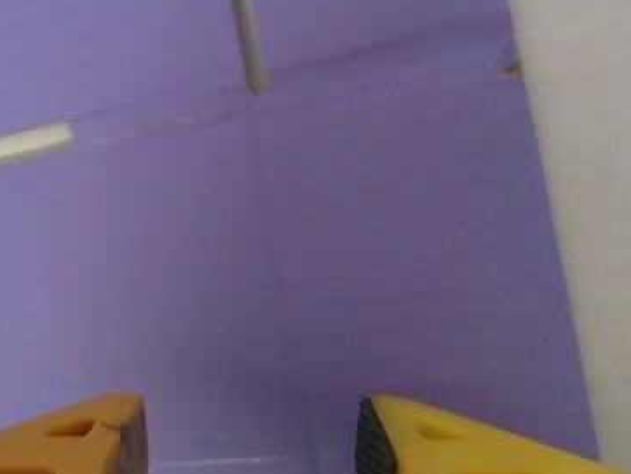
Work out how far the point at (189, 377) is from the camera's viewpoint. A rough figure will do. 11 cm
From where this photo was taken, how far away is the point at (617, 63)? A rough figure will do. 9 cm
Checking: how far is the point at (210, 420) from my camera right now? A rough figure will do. 11 cm
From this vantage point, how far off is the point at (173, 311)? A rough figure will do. 11 cm
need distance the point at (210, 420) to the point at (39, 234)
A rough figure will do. 4 cm
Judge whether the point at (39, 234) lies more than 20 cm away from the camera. Nope
